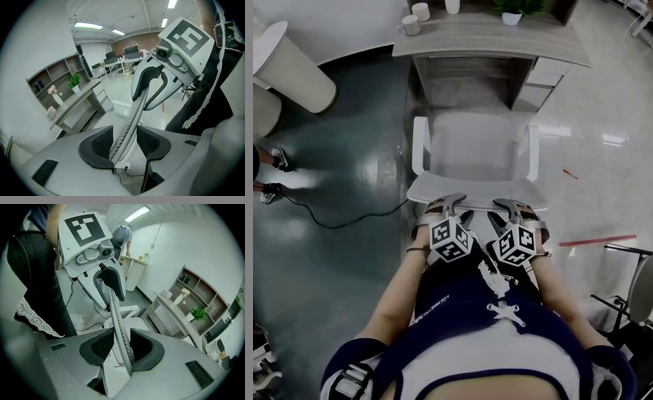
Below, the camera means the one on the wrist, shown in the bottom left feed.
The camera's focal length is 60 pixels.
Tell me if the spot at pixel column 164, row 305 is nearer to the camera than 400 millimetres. No.
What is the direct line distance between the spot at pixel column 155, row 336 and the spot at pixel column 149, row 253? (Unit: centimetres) 183.2
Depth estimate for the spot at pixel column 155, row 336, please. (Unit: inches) 2.7
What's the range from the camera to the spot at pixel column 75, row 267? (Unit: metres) 0.071
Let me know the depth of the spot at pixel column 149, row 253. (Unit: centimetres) 118.1
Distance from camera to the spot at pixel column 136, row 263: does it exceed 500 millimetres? Yes.
